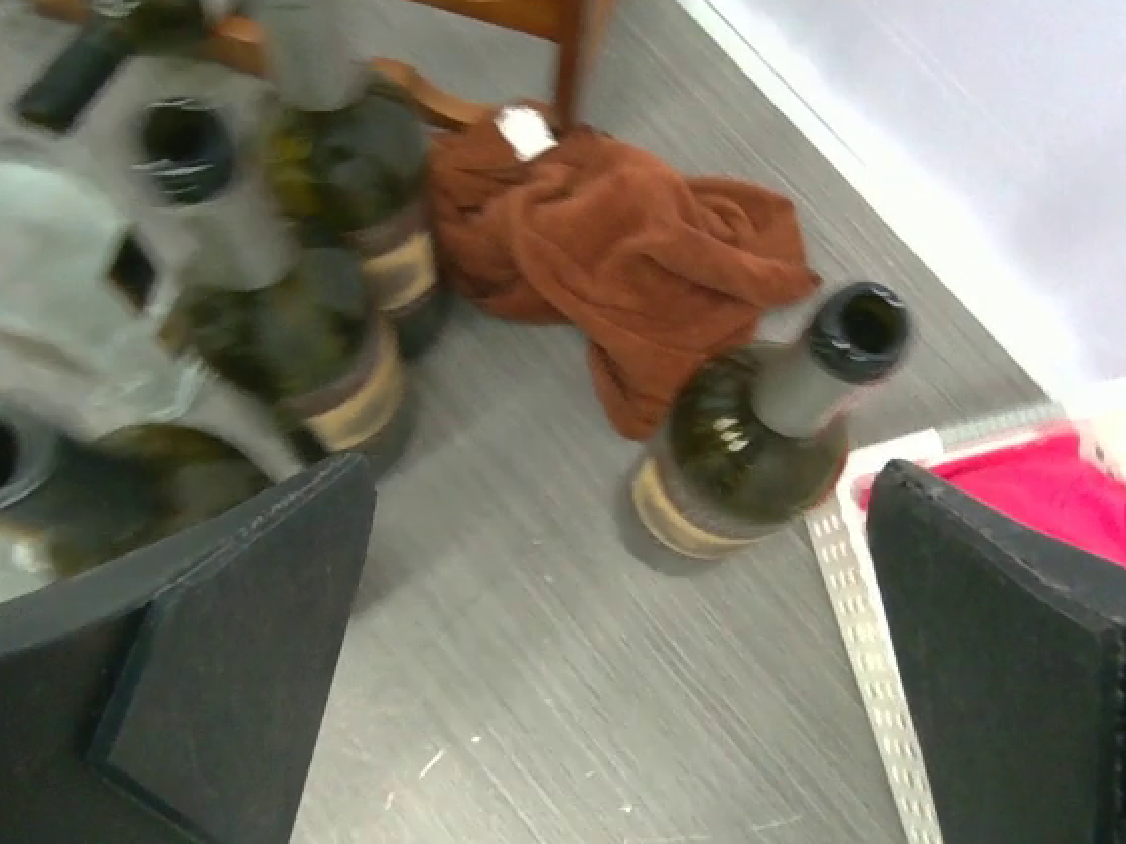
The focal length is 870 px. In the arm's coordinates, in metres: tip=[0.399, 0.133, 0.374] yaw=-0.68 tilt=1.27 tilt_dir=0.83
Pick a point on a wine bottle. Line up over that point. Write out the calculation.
Wine bottle: at (744, 456)
Where the gripper would land: (505, 647)
Error right in the image ≈ 0.073 m
Error up in the image ≈ 0.051 m
Image right, in the arm's axes = (cos(yaw), sin(yaw)) = (cos(-0.68), sin(-0.68)) = (0.778, -0.629)
Image up, in the arm's axes = (-sin(yaw), cos(yaw)) = (0.629, 0.778)
Move = error right × image right + error up × image up = 0.073 × (0.778, -0.629) + 0.051 × (0.629, 0.778) = (0.089, -0.006) m
Goal = tip + move = (0.399, 0.133) + (0.089, -0.006) = (0.488, 0.127) m
Distance to move = √(0.089² + (-0.006)²) = 0.089 m
Lined up already (within 0.02 m)? 0.089 ≥ 0.02, so no
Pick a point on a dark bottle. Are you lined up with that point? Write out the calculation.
Dark bottle: at (293, 335)
Where the gripper would land: (505, 647)
Error right in the image ≈ -0.092 m
Error up in the image ≈ 0.093 m
Image right, in the arm's axes = (cos(yaw), sin(yaw)) = (cos(-0.68), sin(-0.68)) = (0.778, -0.629)
Image up, in the arm's axes = (-sin(yaw), cos(yaw)) = (0.629, 0.778)
Move = error right × image right + error up × image up = -0.092 × (0.778, -0.629) + 0.093 × (0.629, 0.778) = (-0.013, 0.130) m
Goal = tip + move = (0.399, 0.133) + (-0.013, 0.130) = (0.386, 0.263) m
Distance to move = √((-0.013)² + 0.130²) = 0.131 m
Lined up (within 0.02 m)? 0.131 ≥ 0.02, so no
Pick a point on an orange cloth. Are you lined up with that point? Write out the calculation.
Orange cloth: at (601, 244)
Where the gripper would land: (505, 647)
Error right in the image ≈ 0.042 m
Error up in the image ≈ 0.222 m
Image right, in the arm's axes = (cos(yaw), sin(yaw)) = (cos(-0.68), sin(-0.68)) = (0.778, -0.629)
Image up, in the arm's axes = (-sin(yaw), cos(yaw)) = (0.629, 0.778)
Move = error right × image right + error up × image up = 0.042 × (0.778, -0.629) + 0.222 × (0.629, 0.778) = (0.172, 0.146) m
Goal = tip + move = (0.399, 0.133) + (0.172, 0.146) = (0.571, 0.279) m
Distance to move = √(0.172² + 0.146²) = 0.226 m
Lined up (within 0.02 m)? 0.226 ≥ 0.02, so no
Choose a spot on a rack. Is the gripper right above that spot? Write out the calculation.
Rack: at (548, 3)
Where the gripper would land: (505, 647)
Error right in the image ≈ -0.001 m
Error up in the image ≈ 0.304 m
Image right, in the arm's axes = (cos(yaw), sin(yaw)) = (cos(-0.68), sin(-0.68)) = (0.778, -0.629)
Image up, in the arm's axes = (-sin(yaw), cos(yaw)) = (0.629, 0.778)
Move = error right × image right + error up × image up = -0.001 × (0.778, -0.629) + 0.304 × (0.629, 0.778) = (0.190, 0.237) m
Goal = tip + move = (0.399, 0.133) + (0.190, 0.237) = (0.589, 0.370) m
Distance to move = √(0.190² + 0.237²) = 0.304 m
Lined up (within 0.02 m)? 0.304 ≥ 0.02, so no
